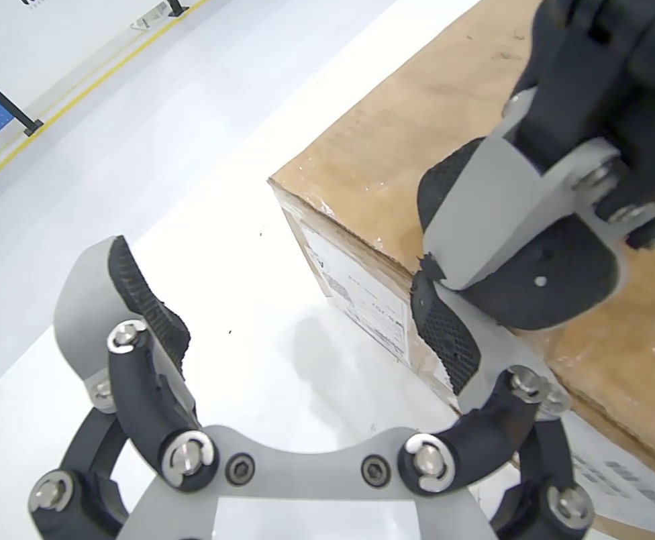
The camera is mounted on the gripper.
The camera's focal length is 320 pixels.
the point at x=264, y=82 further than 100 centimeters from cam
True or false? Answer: True
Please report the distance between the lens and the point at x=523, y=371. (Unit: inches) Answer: Approx. 3.1 inches
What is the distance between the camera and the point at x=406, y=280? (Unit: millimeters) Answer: Approx. 136 millimeters
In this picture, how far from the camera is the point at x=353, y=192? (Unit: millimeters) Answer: Approx. 148 millimeters
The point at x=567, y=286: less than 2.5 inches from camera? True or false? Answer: False
